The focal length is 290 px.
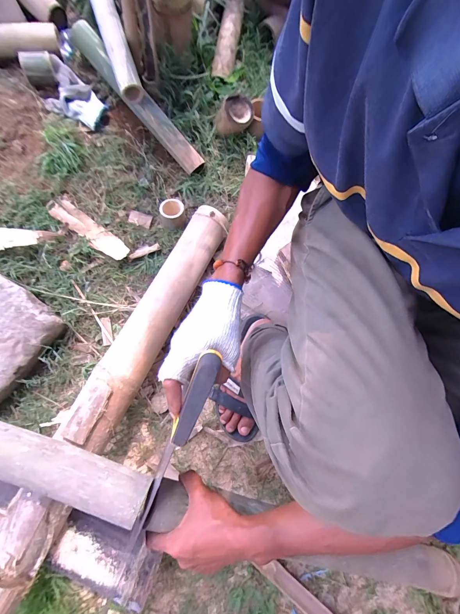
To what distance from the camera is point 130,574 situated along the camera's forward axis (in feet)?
1.538

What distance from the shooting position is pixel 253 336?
0.518m

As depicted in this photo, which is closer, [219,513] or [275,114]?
[275,114]

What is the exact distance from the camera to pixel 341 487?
185mm

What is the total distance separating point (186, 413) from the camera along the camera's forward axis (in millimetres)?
334

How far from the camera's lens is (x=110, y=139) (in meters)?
0.728

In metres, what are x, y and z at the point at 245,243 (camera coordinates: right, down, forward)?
(0.021, -0.086, 0.389)

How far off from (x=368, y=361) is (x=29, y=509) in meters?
0.527

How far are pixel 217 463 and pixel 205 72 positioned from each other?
981 mm

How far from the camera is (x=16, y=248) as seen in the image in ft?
2.085

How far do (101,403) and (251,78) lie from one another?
0.954m

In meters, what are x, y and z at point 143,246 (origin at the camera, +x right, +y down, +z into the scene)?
(-0.217, -0.152, 0.722)

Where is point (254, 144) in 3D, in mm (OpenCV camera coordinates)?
(66, -444, 782)

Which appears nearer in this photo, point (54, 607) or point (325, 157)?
point (325, 157)

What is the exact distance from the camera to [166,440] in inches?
24.61

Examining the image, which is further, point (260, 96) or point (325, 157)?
point (260, 96)

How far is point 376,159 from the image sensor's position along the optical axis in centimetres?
21.9

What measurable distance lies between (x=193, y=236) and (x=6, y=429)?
1.579 ft

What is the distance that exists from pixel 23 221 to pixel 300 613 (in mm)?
1011

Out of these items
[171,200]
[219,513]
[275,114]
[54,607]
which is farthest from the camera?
[171,200]

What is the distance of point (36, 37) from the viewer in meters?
0.713

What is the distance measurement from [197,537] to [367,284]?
37.5 cm

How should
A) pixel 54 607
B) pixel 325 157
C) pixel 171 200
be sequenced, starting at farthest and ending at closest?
1. pixel 171 200
2. pixel 54 607
3. pixel 325 157
